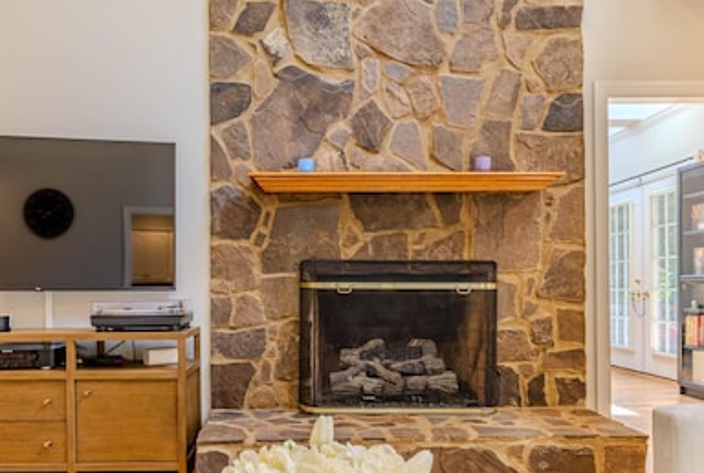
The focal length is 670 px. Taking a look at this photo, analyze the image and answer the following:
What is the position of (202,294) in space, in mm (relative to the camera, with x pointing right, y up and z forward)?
(-781, -303, 3441)

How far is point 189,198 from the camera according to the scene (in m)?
3.47

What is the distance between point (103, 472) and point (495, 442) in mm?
1833

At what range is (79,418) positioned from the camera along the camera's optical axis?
293 cm

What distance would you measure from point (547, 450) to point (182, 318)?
1.76 meters

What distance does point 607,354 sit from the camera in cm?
359

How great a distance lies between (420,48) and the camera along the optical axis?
3.65 meters

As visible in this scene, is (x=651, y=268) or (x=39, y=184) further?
(x=651, y=268)

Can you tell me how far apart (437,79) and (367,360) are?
1519 mm

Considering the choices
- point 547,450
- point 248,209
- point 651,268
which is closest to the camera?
point 547,450

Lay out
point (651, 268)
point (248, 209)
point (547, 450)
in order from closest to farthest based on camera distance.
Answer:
point (547, 450) → point (248, 209) → point (651, 268)

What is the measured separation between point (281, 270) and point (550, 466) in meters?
1.59

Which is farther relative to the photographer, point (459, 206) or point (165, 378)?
point (459, 206)

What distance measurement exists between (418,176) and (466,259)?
57 centimetres

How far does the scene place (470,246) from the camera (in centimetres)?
358

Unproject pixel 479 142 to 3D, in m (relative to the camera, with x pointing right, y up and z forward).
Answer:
(0.66, 0.49, 3.63)

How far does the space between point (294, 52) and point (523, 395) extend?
216cm

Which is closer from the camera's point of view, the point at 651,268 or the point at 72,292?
the point at 72,292

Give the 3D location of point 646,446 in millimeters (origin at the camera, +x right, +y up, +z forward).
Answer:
(1302, -937, 3008)

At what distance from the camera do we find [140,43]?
3.52m

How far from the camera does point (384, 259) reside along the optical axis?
11.5ft

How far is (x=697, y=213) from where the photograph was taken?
541cm

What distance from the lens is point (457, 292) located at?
3506 millimetres
